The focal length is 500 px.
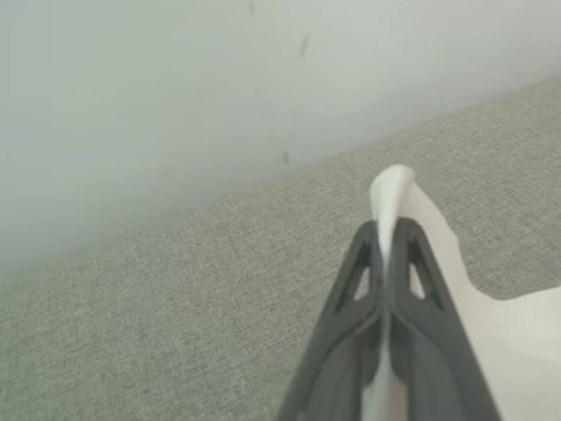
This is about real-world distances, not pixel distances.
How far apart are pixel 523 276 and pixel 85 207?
319 mm

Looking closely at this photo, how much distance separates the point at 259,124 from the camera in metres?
0.409

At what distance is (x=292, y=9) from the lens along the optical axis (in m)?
0.369

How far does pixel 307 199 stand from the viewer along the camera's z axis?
0.211 m

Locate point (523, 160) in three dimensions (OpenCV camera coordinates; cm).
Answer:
(11.1, -2.3, 20.9)

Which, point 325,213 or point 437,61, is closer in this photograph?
point 325,213

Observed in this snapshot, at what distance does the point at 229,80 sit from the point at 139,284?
0.232 meters

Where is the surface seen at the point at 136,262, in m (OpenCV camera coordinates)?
(-0.052, 0.019, 0.197)

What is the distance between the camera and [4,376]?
16.4 cm

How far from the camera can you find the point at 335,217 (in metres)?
0.198

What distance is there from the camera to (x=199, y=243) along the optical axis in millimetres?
199

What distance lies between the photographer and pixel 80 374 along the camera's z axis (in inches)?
6.30

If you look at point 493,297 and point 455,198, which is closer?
point 493,297

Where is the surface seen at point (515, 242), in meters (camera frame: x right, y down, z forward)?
(0.088, 0.012, 0.172)

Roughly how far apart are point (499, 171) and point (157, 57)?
0.806 feet

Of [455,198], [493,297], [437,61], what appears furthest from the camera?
[437,61]

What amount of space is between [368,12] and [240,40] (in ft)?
0.345

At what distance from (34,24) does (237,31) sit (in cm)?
12.2

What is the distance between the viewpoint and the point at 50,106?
13.65 inches

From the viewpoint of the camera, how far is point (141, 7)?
333mm

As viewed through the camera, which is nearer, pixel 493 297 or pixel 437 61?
pixel 493 297

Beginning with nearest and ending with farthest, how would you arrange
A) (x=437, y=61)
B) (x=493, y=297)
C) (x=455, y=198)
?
(x=493, y=297) → (x=455, y=198) → (x=437, y=61)
